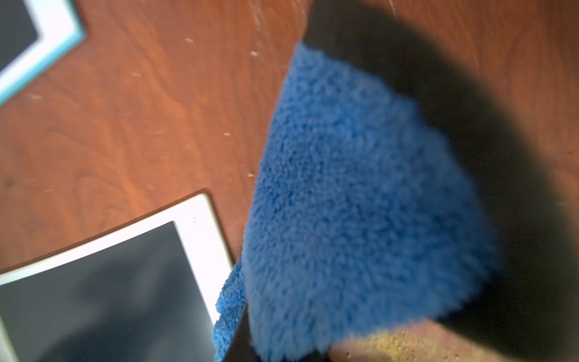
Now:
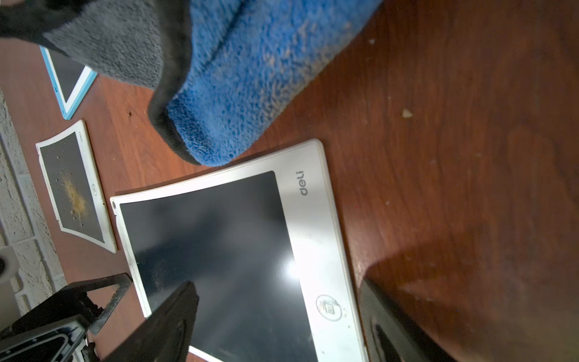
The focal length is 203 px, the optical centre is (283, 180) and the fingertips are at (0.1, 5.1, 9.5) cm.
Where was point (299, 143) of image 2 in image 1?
[192, 196]
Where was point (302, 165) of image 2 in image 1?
[194, 211]
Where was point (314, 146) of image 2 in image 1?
[202, 196]
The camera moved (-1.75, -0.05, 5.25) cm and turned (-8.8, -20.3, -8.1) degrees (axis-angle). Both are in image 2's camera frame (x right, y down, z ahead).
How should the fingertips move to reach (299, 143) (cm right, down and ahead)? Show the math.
In image 1: (192, 196)
Lens distortion: small
Corrected for the turn = (192, 196) rotated by (8.8, 20.3, 8.1) degrees = (270, 157)
Shift in x = 270 - 299 = -29 px
Pixels from centre = 270 - 283 = -13 px
Depth = (focal length * move right - pixels from centre * move ahead) / shift = (203 * (-1.75) - (-13) * 5.25) / (-29) = (-355.25 - (-68.25)) / (-29) = -287 / (-29) = 9.9 cm
Right of the camera = (x - centre x) * depth / focal length = (299 - 283) * 9.9 / 203 = 0.8 cm
Down from the camera = (y - centre y) * depth / focal length = (143 - 180) * 9.9 / 203 = -1.8 cm
From the fingertips = (right, down, depth) - fingertips = (0.8, -1.8, 9.9) - (0.1, 5.1, 9.5) = (0.7, -6.9, 0.4) cm
Between the fingers? no
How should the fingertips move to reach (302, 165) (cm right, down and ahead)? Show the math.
In image 1: (194, 211)
Lens distortion: small
Corrected for the turn = (194, 211) rotated by (8.8, 20.3, 8.1) degrees = (270, 171)
Shift in x = 270 - 302 = -32 px
Pixels from centre = 270 - 283 = -13 px
Depth = (focal length * move right - pixels from centre * move ahead) / shift = (203 * (-1.75) - (-13) * 5.25) / (-32) = (-355.25 - (-68.25)) / (-32) = -287 / (-32) = 9.0 cm
Right of the camera = (x - centre x) * depth / focal length = (302 - 283) * 9.0 / 203 = 0.8 cm
Down from the camera = (y - centre y) * depth / focal length = (165 - 180) * 9.0 / 203 = -0.7 cm
From the fingertips = (right, down, depth) - fingertips = (0.8, -0.7, 9.0) - (0.1, 5.1, 9.5) = (0.7, -5.8, -0.5) cm
Between the fingers? no
